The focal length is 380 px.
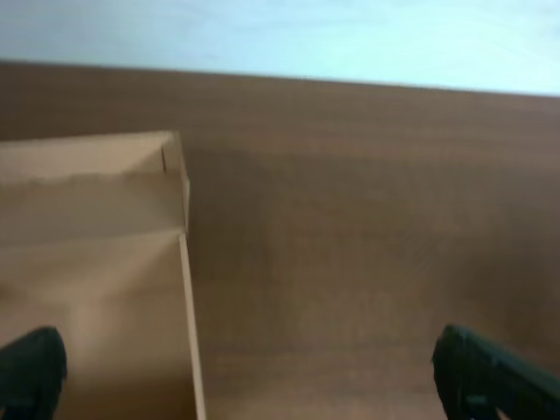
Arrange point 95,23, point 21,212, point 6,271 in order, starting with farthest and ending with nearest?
1. point 95,23
2. point 21,212
3. point 6,271

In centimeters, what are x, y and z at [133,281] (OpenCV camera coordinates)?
(-12.7, 6.2, 32.0)

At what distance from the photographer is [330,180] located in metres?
0.461

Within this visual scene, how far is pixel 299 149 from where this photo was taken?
1.587 ft

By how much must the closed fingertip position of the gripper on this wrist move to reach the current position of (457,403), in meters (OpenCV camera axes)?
(0.048, 0.009, -0.007)

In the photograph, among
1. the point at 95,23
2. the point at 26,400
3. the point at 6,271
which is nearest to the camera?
the point at 26,400

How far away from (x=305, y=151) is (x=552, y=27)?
0.364 meters

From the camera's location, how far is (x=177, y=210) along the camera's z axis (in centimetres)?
34.0

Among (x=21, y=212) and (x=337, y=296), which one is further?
(x=337, y=296)

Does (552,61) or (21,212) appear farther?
(552,61)

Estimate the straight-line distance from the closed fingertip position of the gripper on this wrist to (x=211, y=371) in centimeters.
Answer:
25.7

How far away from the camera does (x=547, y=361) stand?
14.65 inches

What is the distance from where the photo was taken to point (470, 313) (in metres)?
0.389

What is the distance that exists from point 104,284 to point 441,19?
1.661 ft

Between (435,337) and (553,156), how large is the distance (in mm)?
337

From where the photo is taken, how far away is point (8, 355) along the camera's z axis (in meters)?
0.072

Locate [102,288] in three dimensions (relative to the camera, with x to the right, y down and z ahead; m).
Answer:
(-0.155, 0.068, 0.318)

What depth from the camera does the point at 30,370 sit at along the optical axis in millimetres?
77

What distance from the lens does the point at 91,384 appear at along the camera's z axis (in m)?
0.303

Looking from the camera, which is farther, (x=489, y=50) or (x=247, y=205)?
(x=489, y=50)

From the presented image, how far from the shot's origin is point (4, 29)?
47.5 cm

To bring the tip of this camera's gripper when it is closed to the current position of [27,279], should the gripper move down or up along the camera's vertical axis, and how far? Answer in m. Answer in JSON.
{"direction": "down", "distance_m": 0.021}

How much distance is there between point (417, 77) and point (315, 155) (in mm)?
224

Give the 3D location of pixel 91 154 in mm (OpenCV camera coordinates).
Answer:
(-188, -55, 363)

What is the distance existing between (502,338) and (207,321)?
284 mm

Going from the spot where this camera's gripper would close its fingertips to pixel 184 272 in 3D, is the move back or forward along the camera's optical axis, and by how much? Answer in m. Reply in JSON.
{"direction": "forward", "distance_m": 0.177}

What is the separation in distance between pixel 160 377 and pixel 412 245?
0.289 m
